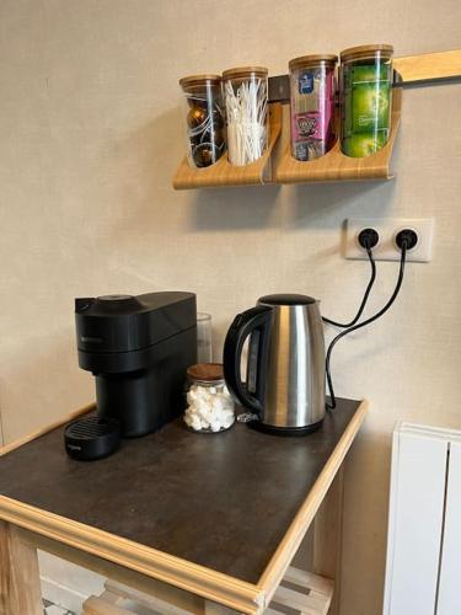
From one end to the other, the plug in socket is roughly 15.0 cm.
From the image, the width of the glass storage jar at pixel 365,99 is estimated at 7.7 cm.
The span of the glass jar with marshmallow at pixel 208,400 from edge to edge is 7.5 cm.
